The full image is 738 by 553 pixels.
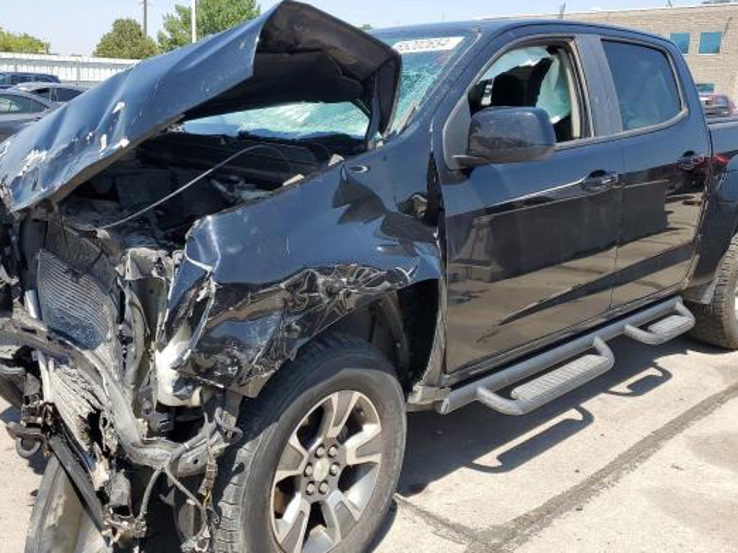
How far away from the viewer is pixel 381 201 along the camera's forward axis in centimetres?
265

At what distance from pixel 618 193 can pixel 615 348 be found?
1998 mm

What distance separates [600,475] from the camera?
3.59 metres

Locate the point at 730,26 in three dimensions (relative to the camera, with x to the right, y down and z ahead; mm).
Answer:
(21399, -14821, 43580)

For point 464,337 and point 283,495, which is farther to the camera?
point 464,337

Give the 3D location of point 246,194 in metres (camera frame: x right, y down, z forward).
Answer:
(-0.46, -0.31, 2.80)

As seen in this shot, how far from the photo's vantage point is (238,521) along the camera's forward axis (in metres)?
2.29

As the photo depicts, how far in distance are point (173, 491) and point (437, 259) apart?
3.99 ft

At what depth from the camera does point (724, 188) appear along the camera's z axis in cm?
461

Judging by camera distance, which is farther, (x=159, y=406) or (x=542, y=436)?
(x=542, y=436)

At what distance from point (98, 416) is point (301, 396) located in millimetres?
727

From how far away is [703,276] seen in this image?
15.7 ft

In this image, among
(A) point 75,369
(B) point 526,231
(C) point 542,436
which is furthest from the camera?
(C) point 542,436

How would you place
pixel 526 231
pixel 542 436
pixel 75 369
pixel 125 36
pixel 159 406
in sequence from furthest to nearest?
pixel 125 36 → pixel 542 436 → pixel 526 231 → pixel 75 369 → pixel 159 406

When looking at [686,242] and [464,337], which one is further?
[686,242]

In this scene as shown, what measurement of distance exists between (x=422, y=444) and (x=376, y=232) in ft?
5.34

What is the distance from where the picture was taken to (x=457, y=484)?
3488mm

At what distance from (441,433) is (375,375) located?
1438mm

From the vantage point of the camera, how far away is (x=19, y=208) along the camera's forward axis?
2618 mm

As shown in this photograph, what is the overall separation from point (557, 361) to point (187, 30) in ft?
195

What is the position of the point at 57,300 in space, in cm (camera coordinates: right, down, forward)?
(-123, 9, 297)

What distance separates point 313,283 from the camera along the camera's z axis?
92.8 inches

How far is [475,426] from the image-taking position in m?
4.06
